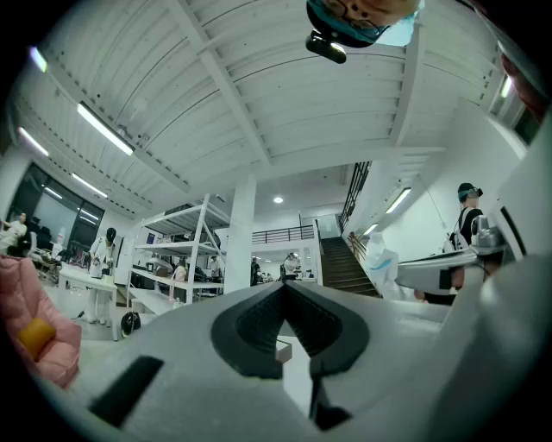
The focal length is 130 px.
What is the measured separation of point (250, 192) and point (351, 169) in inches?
233.37

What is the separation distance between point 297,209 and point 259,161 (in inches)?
219.85

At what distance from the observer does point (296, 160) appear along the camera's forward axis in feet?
6.044

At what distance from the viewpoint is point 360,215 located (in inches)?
148.87

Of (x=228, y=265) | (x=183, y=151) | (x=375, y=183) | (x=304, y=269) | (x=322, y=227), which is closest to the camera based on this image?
(x=228, y=265)

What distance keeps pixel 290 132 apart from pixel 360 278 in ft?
12.458

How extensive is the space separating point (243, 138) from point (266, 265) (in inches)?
262.69

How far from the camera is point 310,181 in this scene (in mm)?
6621

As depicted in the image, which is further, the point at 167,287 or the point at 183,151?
the point at 167,287

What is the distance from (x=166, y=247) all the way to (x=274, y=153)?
2.025m

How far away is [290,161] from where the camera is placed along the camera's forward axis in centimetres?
186.2

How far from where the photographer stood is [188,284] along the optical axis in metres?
0.988

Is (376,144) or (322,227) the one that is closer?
(376,144)

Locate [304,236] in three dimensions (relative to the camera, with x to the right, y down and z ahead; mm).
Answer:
(1422, 970, 7116)

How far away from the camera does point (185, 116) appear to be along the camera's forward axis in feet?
3.925

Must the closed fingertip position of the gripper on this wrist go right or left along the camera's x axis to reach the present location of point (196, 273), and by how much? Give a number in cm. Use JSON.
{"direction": "left", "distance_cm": 108.9}

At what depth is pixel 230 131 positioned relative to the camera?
1.528 metres

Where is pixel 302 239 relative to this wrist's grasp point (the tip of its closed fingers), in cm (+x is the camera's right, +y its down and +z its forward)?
(126.8, 101.9, 673.6)

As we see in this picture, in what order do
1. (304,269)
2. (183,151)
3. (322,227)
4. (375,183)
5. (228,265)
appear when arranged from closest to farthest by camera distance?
(228,265) → (183,151) → (375,183) → (304,269) → (322,227)

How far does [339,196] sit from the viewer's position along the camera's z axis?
6.850 meters

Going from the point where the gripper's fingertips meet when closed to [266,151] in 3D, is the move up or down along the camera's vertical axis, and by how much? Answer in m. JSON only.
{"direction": "up", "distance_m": 1.061}

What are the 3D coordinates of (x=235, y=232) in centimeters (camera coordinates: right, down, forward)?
(-54.8, 16.6, 159.2)

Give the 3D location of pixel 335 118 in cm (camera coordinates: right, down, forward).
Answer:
(72.8, -130.0, 135.1)

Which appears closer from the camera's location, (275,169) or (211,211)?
(211,211)

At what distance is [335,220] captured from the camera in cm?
712.5

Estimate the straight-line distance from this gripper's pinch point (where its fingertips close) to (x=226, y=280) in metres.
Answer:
1.537

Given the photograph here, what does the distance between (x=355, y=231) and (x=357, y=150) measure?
14.173 ft
